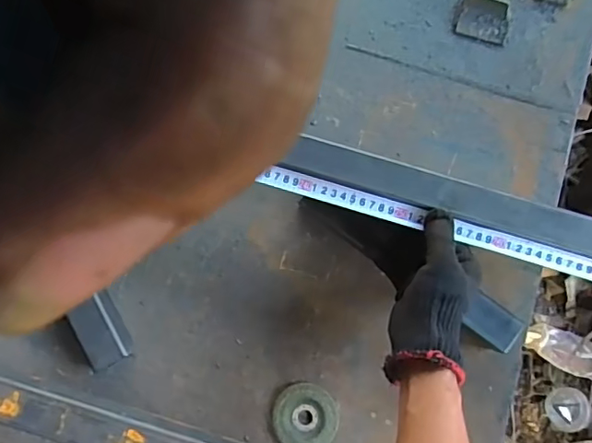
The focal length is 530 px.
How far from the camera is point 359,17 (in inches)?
25.39

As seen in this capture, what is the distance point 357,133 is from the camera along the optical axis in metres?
0.622

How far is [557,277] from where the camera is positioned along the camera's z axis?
4.117 feet

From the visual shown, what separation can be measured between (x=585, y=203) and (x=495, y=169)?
76.2 centimetres

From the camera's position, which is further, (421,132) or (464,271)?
(421,132)

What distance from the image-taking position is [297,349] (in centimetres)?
59.6

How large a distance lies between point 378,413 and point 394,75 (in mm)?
386

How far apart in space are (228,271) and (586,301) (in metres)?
1.012

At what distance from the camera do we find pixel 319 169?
0.522 m

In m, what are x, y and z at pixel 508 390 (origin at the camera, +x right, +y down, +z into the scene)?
(0.230, 0.184, 0.584)

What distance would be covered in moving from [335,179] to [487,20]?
0.960 ft

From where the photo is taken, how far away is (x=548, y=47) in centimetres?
63.0

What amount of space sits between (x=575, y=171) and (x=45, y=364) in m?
1.157

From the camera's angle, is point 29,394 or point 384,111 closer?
point 29,394

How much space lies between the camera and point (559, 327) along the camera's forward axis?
127.4 centimetres

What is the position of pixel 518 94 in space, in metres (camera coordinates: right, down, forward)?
(0.261, -0.149, 0.623)

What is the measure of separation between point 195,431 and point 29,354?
0.775ft

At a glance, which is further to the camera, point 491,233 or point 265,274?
point 265,274

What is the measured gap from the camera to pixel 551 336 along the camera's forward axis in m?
1.238

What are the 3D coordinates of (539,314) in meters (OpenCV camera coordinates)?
(0.587, 0.224, 1.292)

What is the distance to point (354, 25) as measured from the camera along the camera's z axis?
0.644 meters
